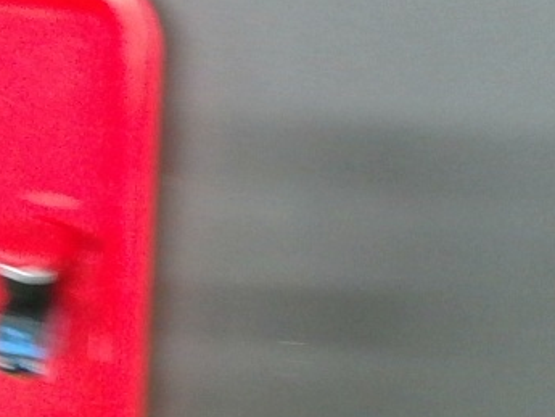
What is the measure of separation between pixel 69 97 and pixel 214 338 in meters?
0.153

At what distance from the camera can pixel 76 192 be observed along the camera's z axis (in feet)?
1.036

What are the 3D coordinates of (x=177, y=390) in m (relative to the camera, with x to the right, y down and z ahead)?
(-0.059, 0.107, 0.361)

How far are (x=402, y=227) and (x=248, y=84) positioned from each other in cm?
11.2

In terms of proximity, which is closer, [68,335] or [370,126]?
[370,126]

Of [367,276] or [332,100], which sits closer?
[332,100]

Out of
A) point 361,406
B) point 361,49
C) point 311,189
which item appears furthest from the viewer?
point 361,406

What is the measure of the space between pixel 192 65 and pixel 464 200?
0.157 meters

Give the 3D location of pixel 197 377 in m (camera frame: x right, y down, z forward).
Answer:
(-0.047, 0.099, 0.359)

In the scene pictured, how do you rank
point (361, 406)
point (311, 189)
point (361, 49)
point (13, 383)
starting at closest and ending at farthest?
1. point (361, 49)
2. point (311, 189)
3. point (13, 383)
4. point (361, 406)

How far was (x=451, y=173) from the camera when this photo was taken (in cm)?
33.1

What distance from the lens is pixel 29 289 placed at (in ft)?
0.961

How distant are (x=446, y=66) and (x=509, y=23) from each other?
34mm

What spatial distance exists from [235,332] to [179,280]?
0.045 metres

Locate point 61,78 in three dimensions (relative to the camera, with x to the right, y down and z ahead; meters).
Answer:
(-0.104, -0.063, 0.297)

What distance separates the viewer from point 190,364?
0.356 metres

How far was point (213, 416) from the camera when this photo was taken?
1.209 ft

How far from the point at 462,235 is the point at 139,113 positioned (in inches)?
7.19

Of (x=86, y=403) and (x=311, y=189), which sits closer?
(x=311, y=189)

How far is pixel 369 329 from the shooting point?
1.172 feet

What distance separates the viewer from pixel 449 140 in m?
0.325

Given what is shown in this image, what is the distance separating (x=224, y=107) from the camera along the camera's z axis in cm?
30.9

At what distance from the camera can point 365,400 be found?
1.223 feet
